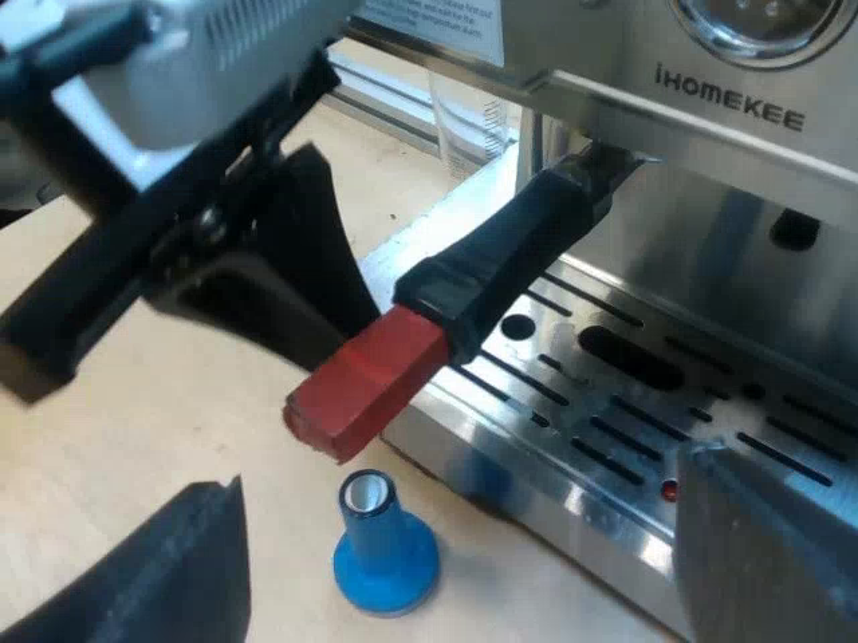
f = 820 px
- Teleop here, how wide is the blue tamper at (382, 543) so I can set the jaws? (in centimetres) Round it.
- 5 cm
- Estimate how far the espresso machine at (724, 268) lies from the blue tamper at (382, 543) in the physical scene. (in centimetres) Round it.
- 20 cm
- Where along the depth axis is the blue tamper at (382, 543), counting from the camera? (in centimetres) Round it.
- 35 cm
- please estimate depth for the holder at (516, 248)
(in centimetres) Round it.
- 25 cm
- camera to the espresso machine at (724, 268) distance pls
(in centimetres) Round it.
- 38 cm
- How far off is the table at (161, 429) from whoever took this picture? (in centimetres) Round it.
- 46 cm
